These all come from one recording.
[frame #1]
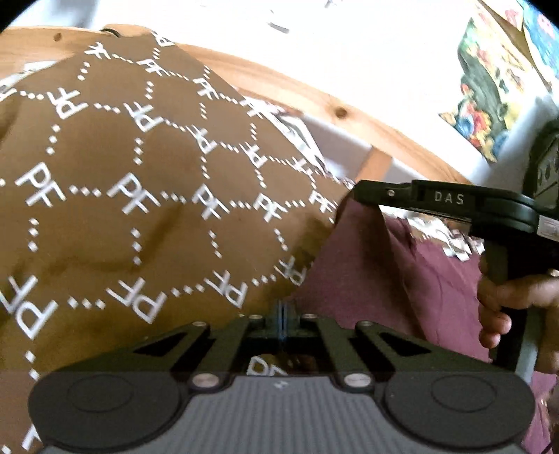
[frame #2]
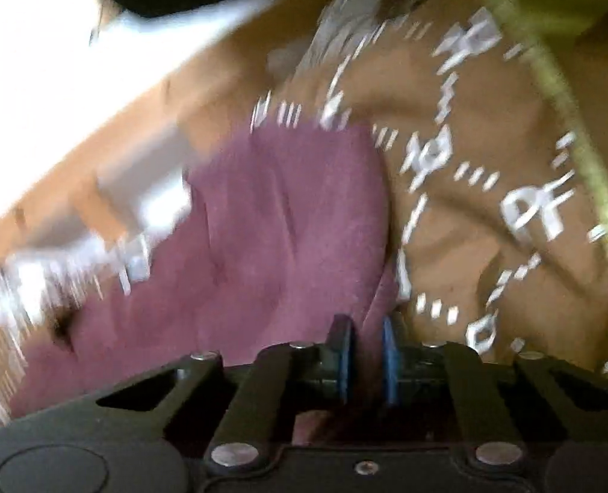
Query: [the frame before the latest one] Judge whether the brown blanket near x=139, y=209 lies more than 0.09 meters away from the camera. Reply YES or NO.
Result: YES
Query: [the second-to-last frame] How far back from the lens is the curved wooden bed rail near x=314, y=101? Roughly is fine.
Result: About 0.39 meters
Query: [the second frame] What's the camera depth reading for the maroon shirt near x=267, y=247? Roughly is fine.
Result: About 0.27 meters
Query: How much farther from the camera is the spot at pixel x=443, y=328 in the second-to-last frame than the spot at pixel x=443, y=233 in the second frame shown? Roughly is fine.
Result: 0.05 meters
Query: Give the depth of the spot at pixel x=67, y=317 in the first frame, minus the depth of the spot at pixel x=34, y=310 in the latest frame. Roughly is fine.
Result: -0.40 meters
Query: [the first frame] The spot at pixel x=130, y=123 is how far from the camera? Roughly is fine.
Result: About 0.17 meters
